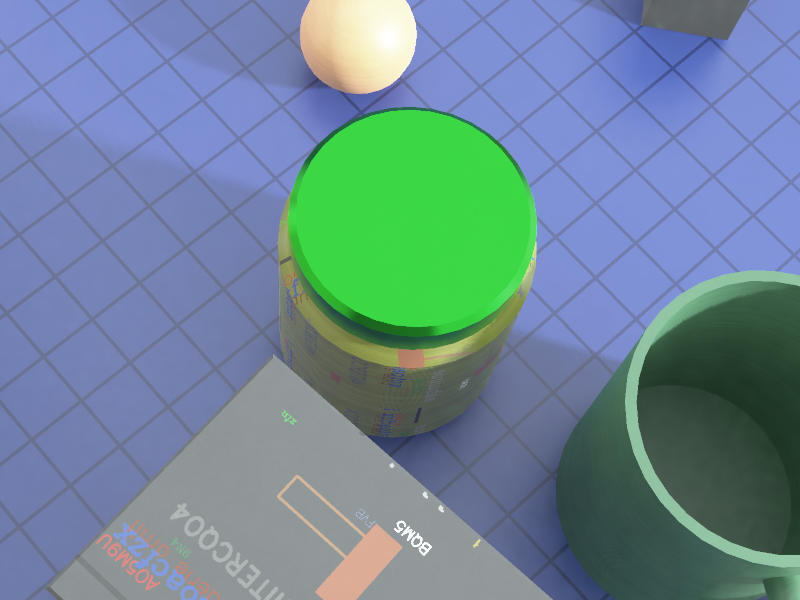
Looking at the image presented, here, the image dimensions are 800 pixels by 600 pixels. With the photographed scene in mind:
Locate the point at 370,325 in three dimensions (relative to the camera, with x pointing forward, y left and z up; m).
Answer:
(0.370, 0.008, -0.007)

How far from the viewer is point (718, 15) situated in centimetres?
50.7

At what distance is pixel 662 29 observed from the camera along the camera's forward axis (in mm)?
522

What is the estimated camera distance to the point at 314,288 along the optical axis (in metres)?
0.37

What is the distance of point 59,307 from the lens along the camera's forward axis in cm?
46.9

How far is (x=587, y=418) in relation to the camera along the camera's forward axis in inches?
16.77

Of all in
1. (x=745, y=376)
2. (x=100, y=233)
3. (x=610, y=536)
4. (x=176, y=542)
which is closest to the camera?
(x=176, y=542)

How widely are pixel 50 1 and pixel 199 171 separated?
8.5 centimetres

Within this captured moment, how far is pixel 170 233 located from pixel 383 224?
0.13m

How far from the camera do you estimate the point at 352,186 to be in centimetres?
38.1

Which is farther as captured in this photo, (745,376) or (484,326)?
(745,376)

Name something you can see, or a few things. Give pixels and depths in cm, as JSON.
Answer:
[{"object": "jar", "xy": [403, 267], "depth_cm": 37.4}]

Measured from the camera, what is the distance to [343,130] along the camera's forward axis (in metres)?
0.39

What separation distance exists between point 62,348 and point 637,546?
19.6cm

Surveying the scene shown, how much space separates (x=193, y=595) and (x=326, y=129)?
0.825 feet

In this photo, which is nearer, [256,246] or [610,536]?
[610,536]

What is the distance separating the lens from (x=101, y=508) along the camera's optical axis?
448 mm

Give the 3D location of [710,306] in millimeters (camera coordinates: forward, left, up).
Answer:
(395, -86, -2)
